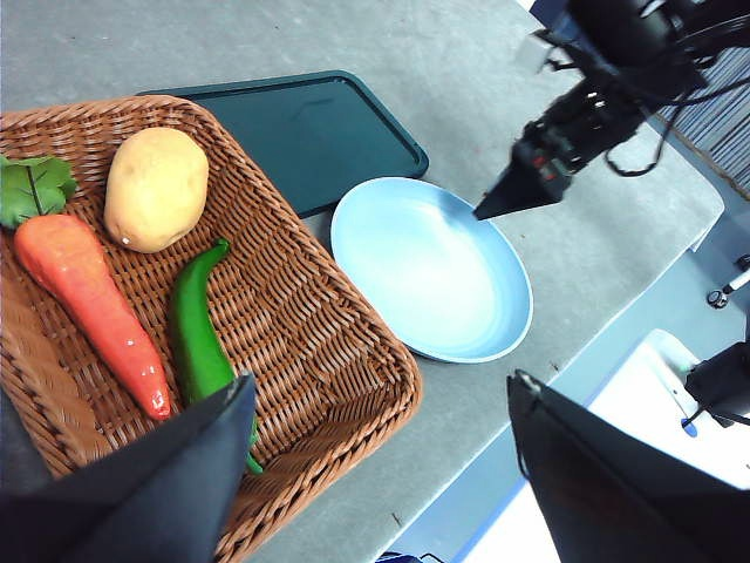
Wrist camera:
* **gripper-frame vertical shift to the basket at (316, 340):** 9 centimeters down
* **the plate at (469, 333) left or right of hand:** right
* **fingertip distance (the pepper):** 21 centimeters
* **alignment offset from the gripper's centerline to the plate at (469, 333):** 8 centimeters right, 13 centimeters down
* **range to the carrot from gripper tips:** 23 centimeters
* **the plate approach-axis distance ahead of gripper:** 31 centimeters
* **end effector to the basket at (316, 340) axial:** 21 centimeters
